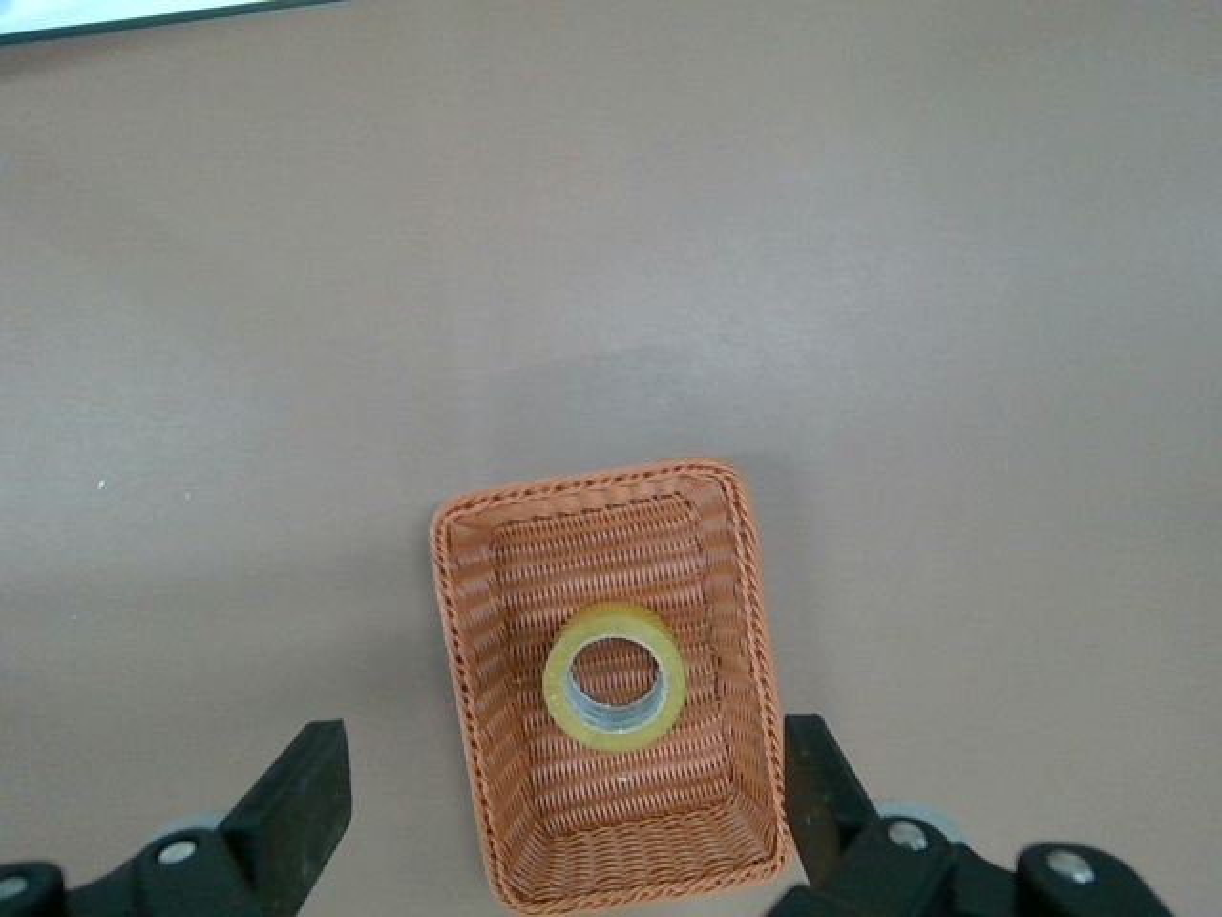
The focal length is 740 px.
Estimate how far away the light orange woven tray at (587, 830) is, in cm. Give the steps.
True span ≈ 24.4 cm
Edges: (461, 711), (772, 663)
Apparent span = √((772 − 461)² + (711 − 663)²) = 315 px
Distance from the camera = focal length × true span / apparent span = 740 × 24.4 / 315 = 57.3 cm
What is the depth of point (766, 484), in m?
0.615
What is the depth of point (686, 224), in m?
0.603
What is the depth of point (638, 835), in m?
0.623
